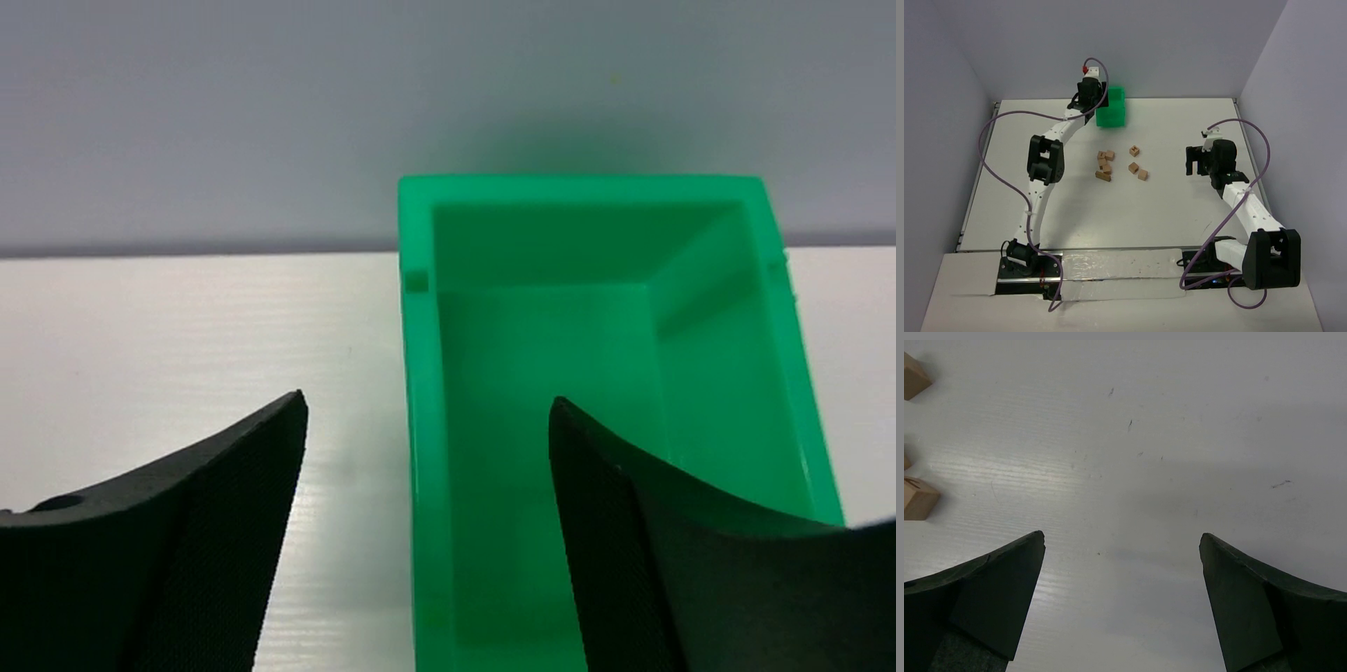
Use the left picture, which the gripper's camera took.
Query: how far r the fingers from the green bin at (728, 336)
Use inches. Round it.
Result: 4
